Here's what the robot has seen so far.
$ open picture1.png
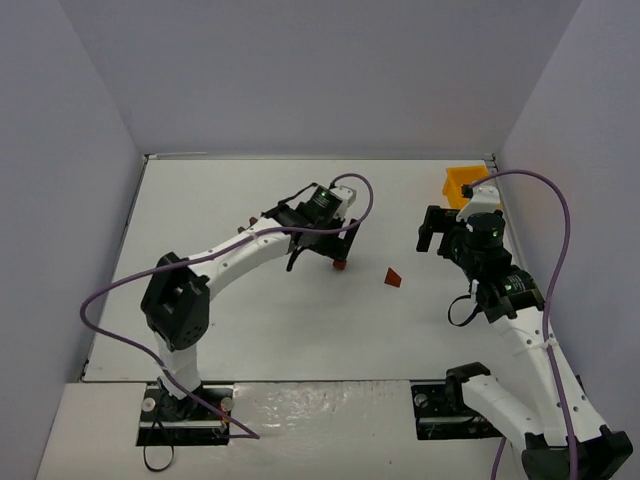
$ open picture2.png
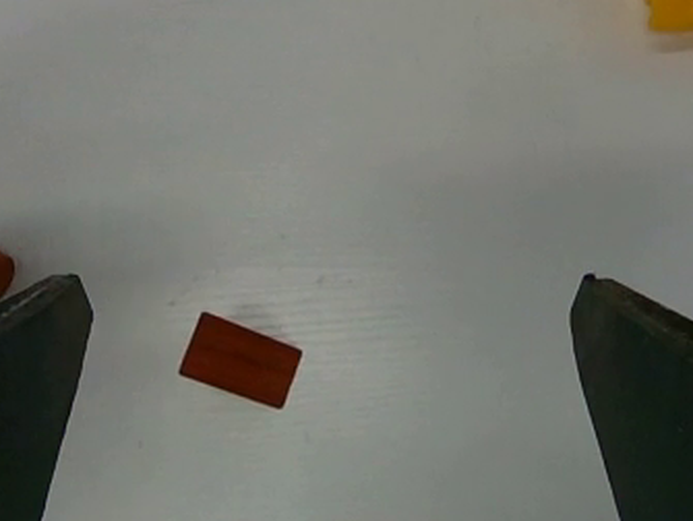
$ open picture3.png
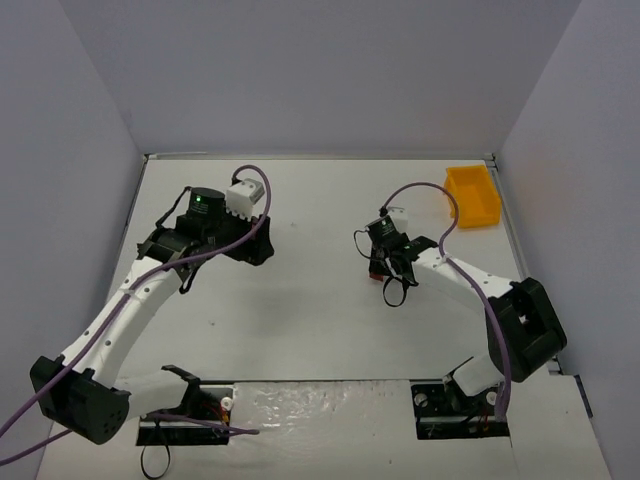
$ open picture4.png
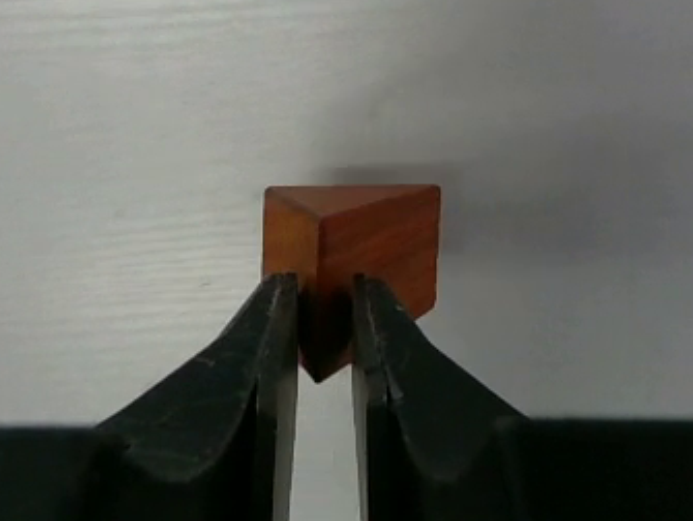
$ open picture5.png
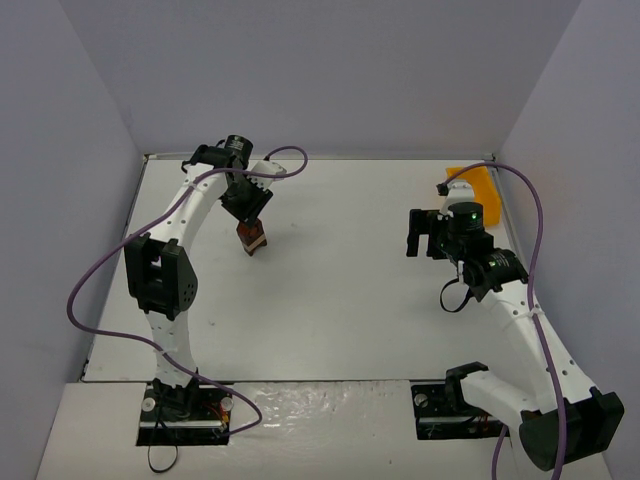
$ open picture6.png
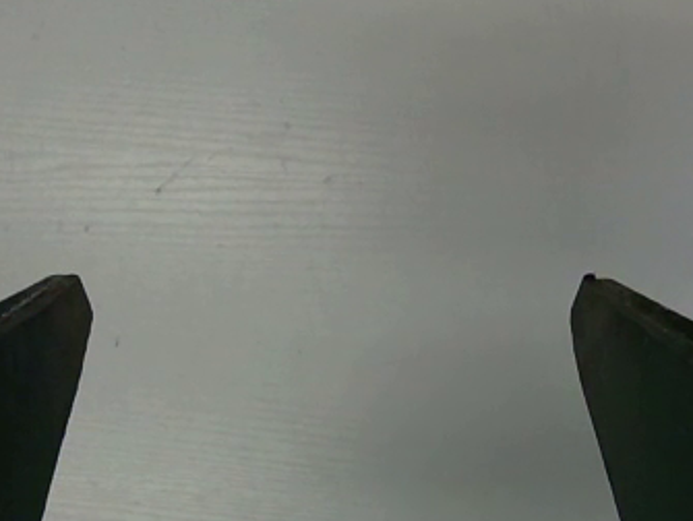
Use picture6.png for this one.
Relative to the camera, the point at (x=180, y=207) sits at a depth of 35.4 centimetres.
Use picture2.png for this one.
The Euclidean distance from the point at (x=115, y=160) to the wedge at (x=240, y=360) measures 13.1 centimetres.
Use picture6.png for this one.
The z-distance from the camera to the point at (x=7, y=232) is 35.6 centimetres.
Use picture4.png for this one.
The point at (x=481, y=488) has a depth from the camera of 4.2 centimetres.
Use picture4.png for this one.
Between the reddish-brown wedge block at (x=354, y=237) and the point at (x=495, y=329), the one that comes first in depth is the reddish-brown wedge block at (x=354, y=237).
